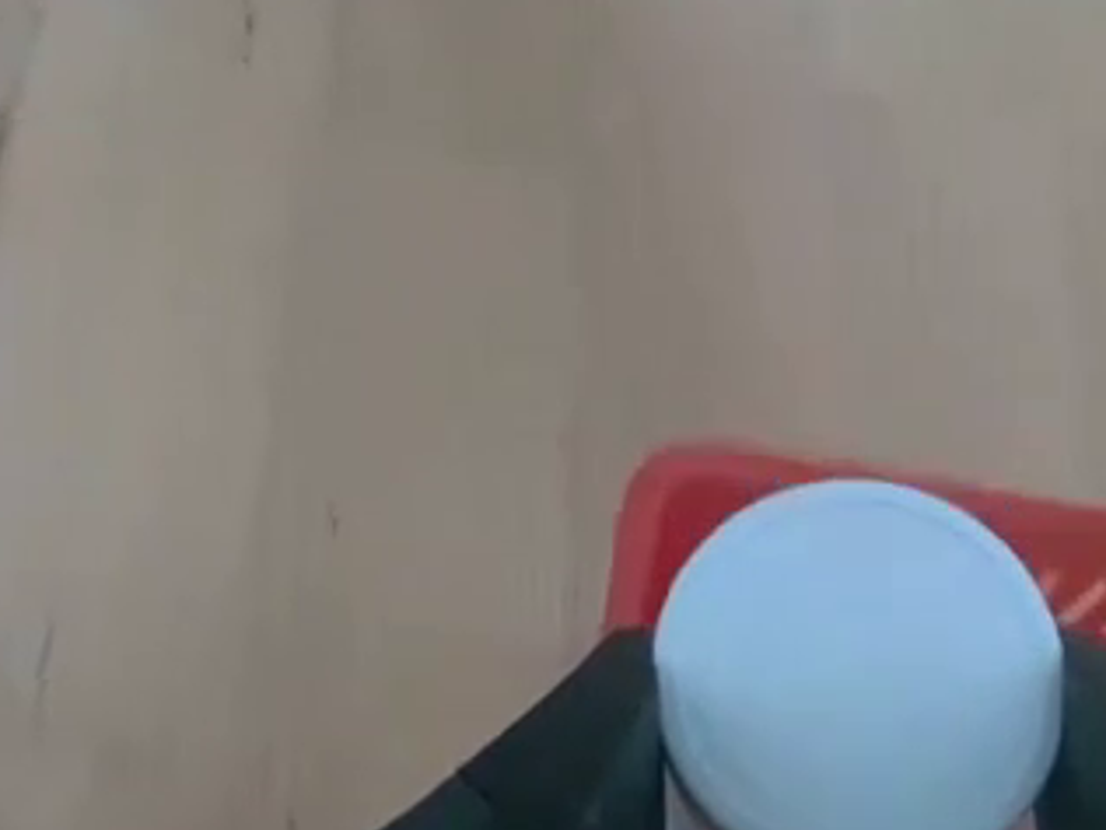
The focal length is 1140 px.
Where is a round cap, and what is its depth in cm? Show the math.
Pixel: (852, 632)
Endpoints: (659, 682), (1058, 682)
Apparent span = 1058 - 659 = 399 px
True span ~ 3.3 cm
Distance from the camera = focal length * true span / apparent span = 1140 * 3.3 / 399 = 9.4 cm
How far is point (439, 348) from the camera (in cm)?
18.4
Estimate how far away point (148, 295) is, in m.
0.177
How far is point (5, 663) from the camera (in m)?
0.156
